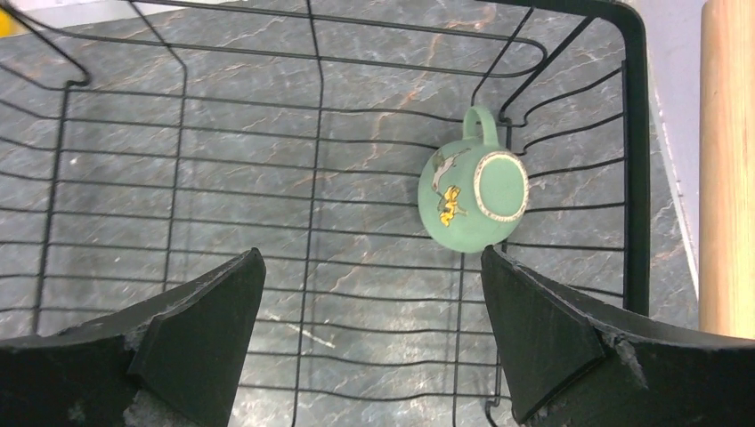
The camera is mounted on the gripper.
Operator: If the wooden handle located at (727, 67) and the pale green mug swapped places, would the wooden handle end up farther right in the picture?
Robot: no
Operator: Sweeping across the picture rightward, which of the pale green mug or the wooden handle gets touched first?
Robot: the pale green mug
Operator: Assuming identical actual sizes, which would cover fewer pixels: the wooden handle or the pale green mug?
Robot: the pale green mug
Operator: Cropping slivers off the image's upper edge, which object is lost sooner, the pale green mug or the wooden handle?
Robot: the wooden handle
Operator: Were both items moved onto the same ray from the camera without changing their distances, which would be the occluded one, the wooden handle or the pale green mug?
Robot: the pale green mug
